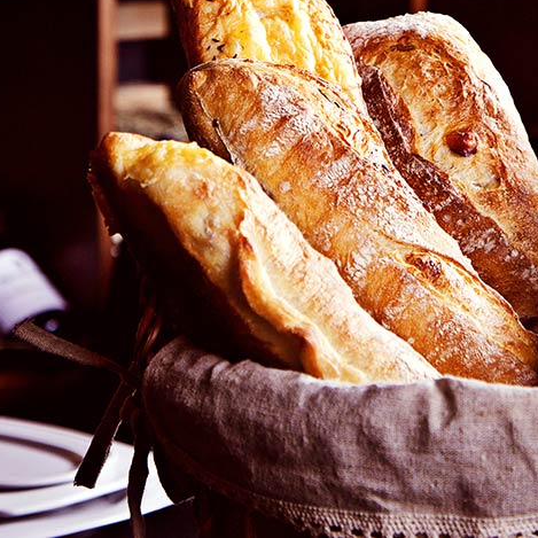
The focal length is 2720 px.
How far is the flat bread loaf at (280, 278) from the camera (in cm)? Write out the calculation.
Opposite edges: (107, 133), (346, 383)
Actual size ≈ 17.6 cm
Apparent size = √((346 - 107)² + (383 - 133)²) = 346 px
Distance = focal length · actual size / apparent size = 2720 · 17.6 / 346 = 138.4 cm
